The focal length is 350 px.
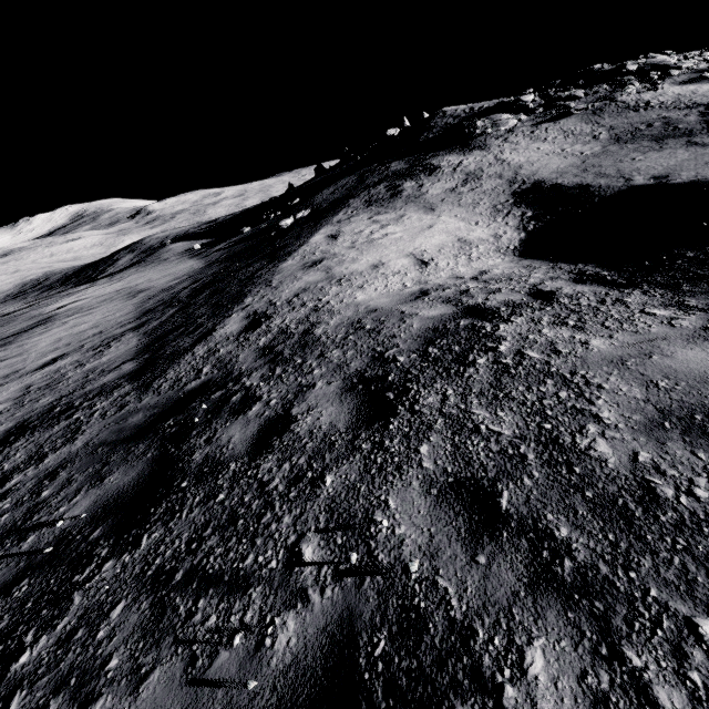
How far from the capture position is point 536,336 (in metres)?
3.55

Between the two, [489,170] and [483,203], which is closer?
[483,203]

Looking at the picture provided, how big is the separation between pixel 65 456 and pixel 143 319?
715 centimetres

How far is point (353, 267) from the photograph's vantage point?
8461mm

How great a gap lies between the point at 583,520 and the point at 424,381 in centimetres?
177

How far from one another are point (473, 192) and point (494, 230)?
4386 mm

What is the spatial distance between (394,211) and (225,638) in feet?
46.5

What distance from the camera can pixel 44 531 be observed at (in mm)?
3080

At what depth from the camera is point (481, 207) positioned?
12.3m

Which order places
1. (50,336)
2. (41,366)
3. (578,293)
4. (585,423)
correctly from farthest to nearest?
(50,336), (41,366), (578,293), (585,423)

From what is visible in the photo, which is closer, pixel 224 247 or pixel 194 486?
pixel 194 486

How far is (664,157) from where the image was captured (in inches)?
467

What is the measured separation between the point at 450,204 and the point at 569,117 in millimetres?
13463

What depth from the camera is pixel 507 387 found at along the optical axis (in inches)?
116

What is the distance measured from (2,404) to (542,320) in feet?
31.0

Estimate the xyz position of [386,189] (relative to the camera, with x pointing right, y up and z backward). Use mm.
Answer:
(1531, 7976, -17188)

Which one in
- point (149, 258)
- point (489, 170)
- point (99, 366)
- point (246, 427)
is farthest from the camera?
point (149, 258)

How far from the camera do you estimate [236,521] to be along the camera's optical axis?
2.50 meters

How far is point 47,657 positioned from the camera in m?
2.01

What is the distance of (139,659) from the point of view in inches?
72.2

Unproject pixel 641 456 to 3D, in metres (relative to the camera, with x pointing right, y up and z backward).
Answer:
(1.65, -0.59, -2.03)

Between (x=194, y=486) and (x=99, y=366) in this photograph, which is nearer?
(x=194, y=486)

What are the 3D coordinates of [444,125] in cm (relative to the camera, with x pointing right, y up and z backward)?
(721, 1827, -2831)
